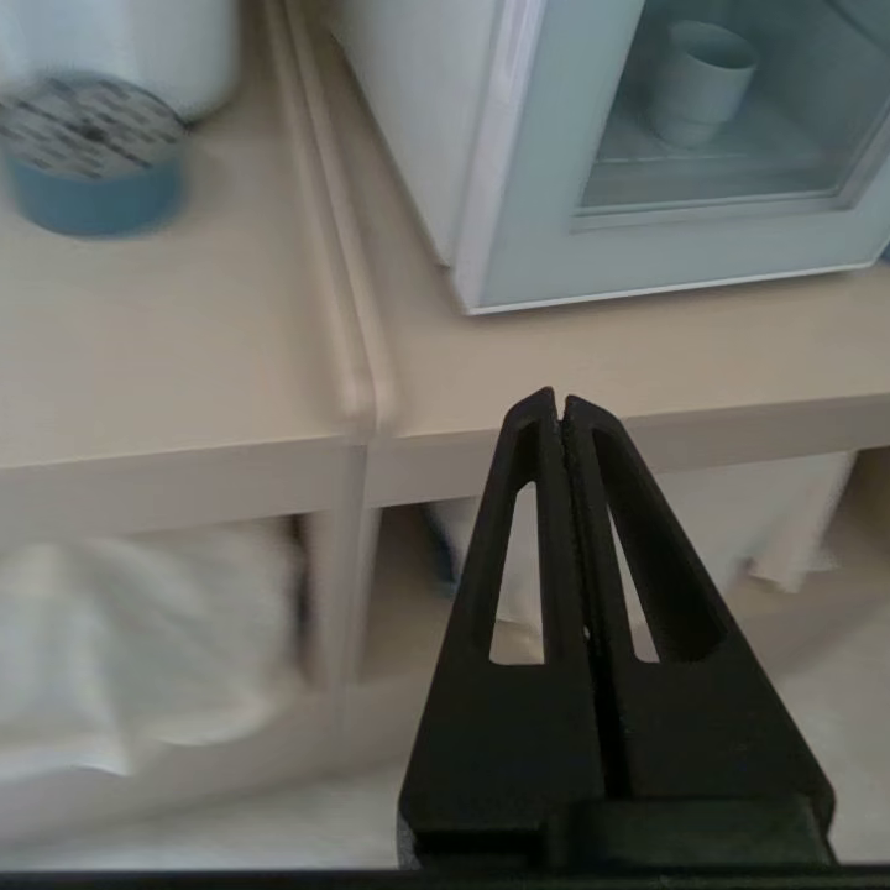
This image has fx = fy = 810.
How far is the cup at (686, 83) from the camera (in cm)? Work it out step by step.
Real size ≈ 7.1 cm
Endpoints: (655, 74), (740, 100)
Size in the image = sqrt((740 - 655)^2 + (100 - 74)^2) = 89 px
Distance = focal length * real size / size in the image = 810 * 7.1 / 89 = 64.6 cm
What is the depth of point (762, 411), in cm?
61.0
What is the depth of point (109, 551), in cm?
74.1
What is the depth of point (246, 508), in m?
0.556
